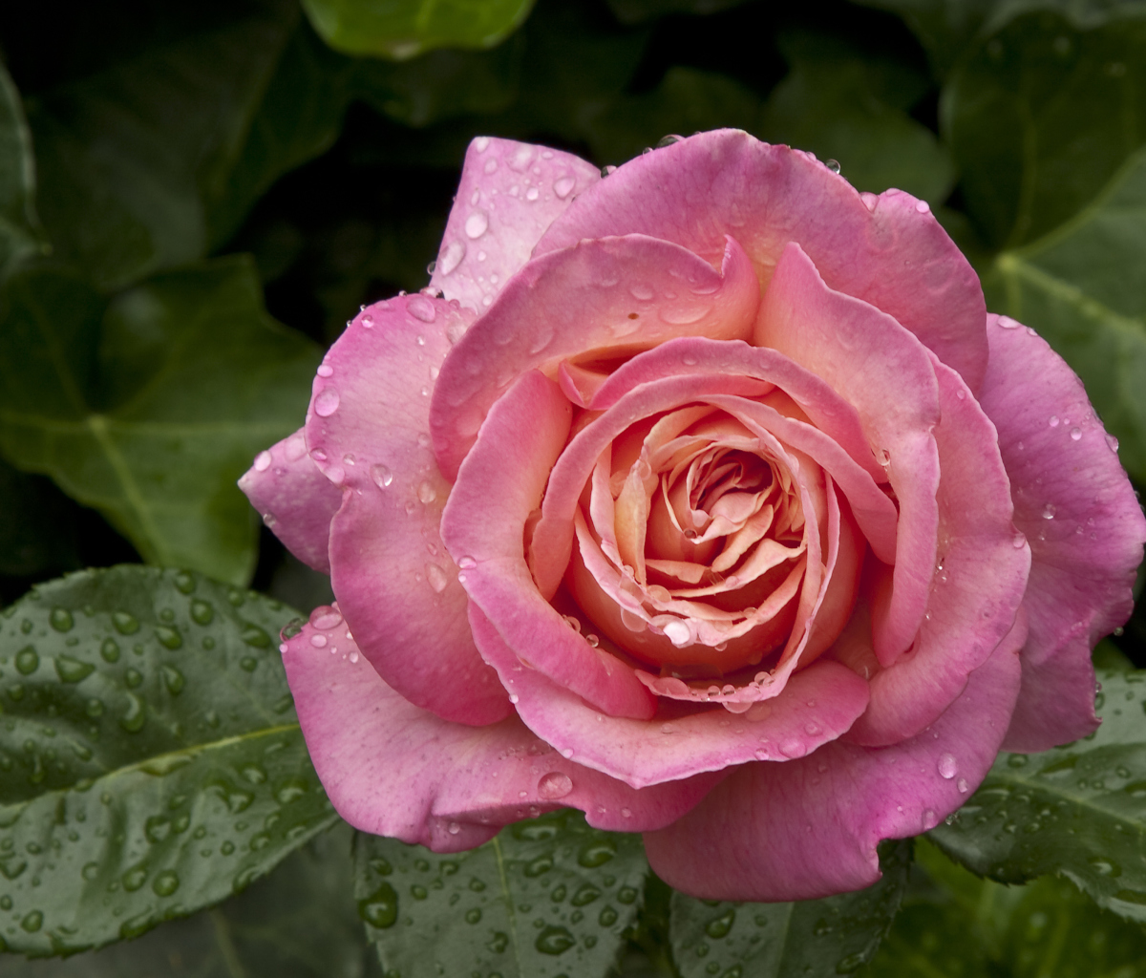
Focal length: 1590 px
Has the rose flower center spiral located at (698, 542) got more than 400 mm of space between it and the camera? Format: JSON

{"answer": false}

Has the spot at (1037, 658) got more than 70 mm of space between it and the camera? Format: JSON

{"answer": true}

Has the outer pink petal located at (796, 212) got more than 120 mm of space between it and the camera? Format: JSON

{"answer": true}

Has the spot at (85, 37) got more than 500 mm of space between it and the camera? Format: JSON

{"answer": false}

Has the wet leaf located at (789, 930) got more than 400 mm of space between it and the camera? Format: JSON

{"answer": false}

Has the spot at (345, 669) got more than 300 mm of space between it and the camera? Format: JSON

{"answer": false}

